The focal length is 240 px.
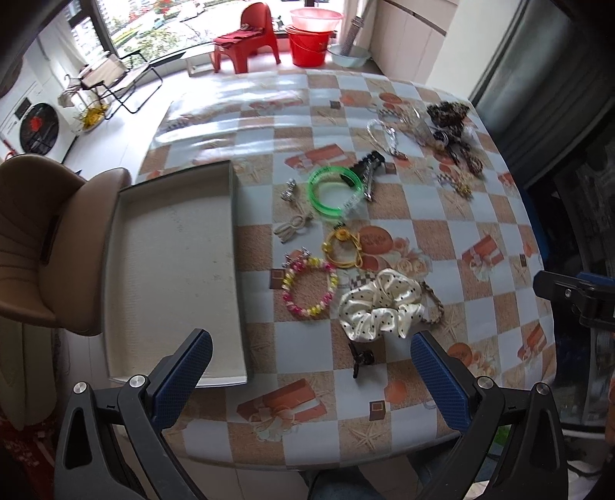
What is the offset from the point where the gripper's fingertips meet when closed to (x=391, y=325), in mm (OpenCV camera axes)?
(84, 30, 99)

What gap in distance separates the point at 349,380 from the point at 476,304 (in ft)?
0.706

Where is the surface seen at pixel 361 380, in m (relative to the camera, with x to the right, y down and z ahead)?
(0.061, 0.140, 0.253)

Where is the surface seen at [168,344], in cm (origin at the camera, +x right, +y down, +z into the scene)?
(-18.1, 10.5, 25.2)

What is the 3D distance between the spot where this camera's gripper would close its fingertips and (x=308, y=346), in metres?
0.148

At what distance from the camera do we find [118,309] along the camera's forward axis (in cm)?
25.4

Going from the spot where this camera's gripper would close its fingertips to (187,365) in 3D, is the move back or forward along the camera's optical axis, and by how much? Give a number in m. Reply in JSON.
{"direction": "back", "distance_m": 0.045}

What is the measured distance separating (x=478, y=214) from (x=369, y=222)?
21.5 centimetres

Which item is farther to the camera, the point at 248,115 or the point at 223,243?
the point at 248,115

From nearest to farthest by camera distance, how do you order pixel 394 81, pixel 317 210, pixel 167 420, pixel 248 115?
pixel 167 420, pixel 317 210, pixel 248 115, pixel 394 81

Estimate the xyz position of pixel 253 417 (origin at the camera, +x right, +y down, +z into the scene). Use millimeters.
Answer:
(-67, 183, 232)

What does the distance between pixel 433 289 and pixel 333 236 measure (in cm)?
15.4

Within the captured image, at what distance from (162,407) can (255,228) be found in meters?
0.264

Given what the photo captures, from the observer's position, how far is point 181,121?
367 mm

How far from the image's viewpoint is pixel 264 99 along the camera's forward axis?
1.258 feet

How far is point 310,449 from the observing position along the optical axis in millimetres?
218

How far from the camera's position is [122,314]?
255 mm

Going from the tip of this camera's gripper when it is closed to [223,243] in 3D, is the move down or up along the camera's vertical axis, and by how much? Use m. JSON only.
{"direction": "up", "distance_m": 0.060}

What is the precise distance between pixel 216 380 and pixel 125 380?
14.4cm

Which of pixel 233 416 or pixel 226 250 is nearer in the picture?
pixel 233 416

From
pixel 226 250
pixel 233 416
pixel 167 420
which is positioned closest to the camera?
pixel 167 420

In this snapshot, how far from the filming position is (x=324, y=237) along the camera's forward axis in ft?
1.002

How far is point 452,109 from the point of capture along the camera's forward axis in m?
0.354

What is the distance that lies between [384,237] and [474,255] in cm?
15.9

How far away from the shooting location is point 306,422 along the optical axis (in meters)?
0.232

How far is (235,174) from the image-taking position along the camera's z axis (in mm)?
321

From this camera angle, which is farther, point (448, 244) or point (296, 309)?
point (448, 244)
